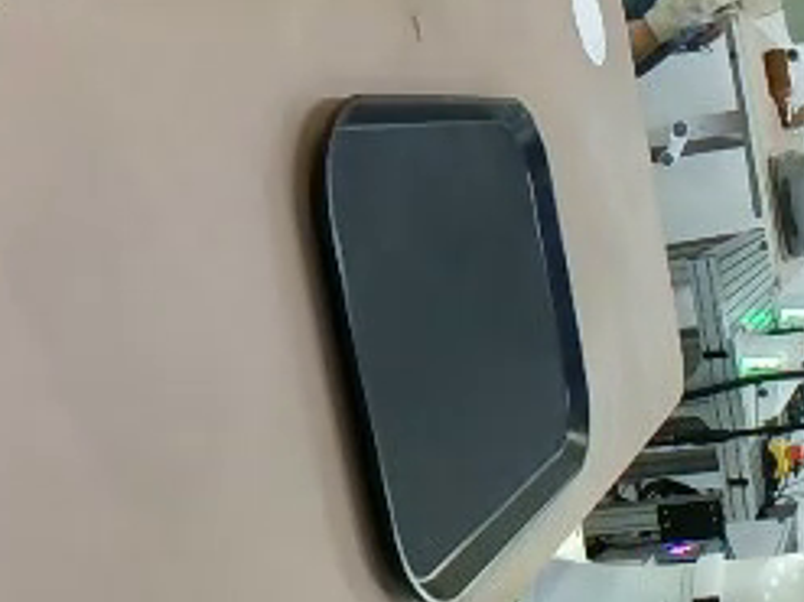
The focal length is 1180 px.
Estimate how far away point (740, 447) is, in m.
2.633
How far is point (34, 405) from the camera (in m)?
0.354
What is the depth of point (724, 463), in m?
2.607
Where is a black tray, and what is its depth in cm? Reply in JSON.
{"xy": [441, 222], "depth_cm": 71.6}
